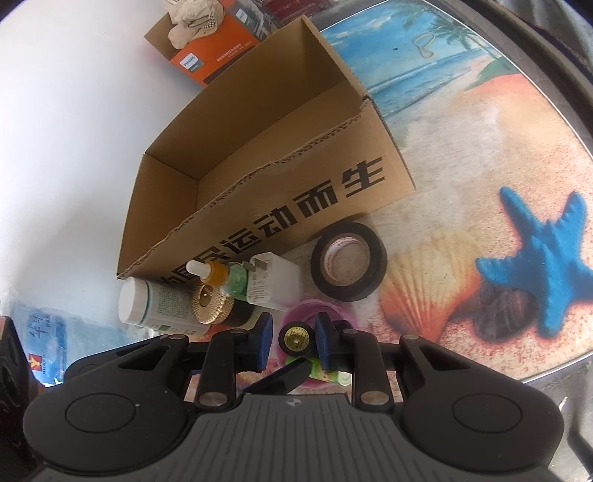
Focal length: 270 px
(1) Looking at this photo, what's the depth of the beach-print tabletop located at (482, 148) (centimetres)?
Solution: 18.5 centimetres.
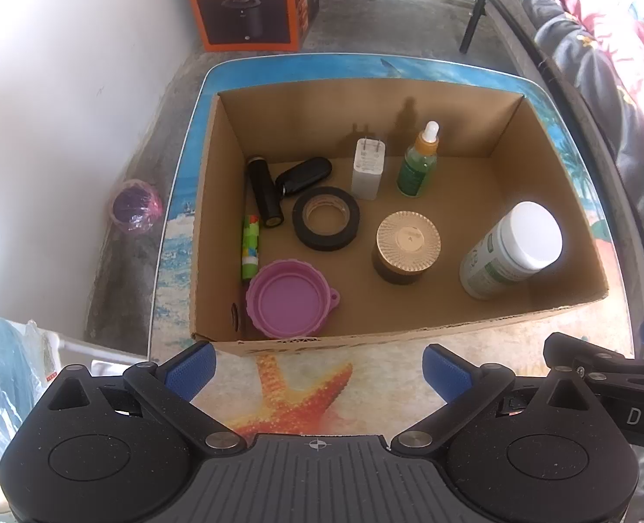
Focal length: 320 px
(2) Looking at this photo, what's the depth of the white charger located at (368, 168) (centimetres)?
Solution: 28.5 centimetres.
